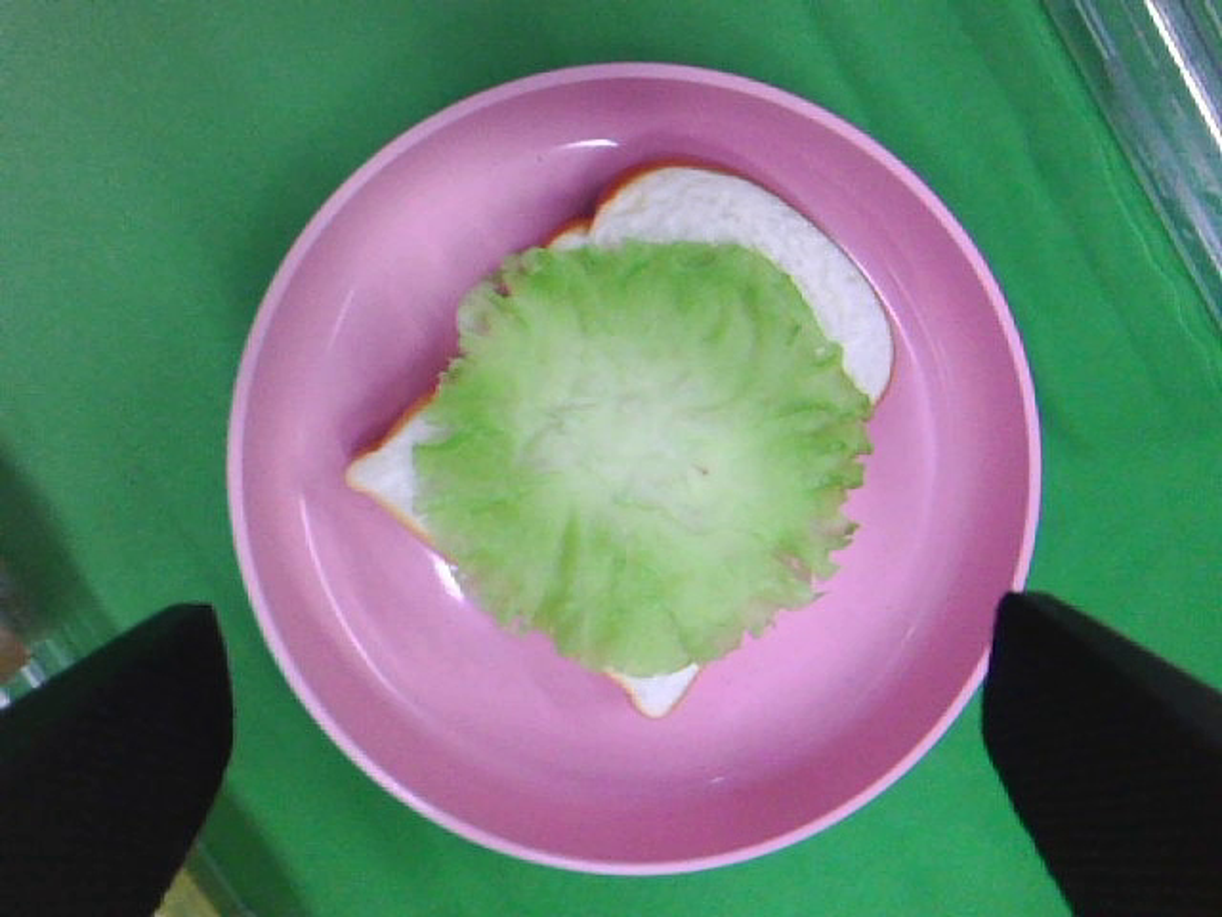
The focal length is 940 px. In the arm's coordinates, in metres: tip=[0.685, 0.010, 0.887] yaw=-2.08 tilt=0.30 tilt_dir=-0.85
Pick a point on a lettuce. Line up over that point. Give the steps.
Lettuce: at (640, 449)
Spot straight below the gripper: (548, 501)
Gap right in the image ≈ 0.024 m
Gap up in the image ≈ 0.013 m
Image right, in the arm's axes = (cos(yaw), sin(yaw)) = (cos(-2.08), sin(-2.08)) = (-0.487, -0.873)
Image up, in the arm's axes = (-sin(yaw), cos(yaw)) = (0.873, -0.487)
Move = gap right × image right + gap up × image up = 0.024 × (-0.487, -0.873) + 0.013 × (0.873, -0.487) = (0.000, -0.027) m
Target = tip + move = (0.685, 0.010) + (0.000, -0.027) = (0.685, -0.017) m
Distance to move = √(0.000² + (-0.027)²) = 0.027 m
Lined up before the move (within 0.02 m)? 0.027 ≥ 0.02, so no
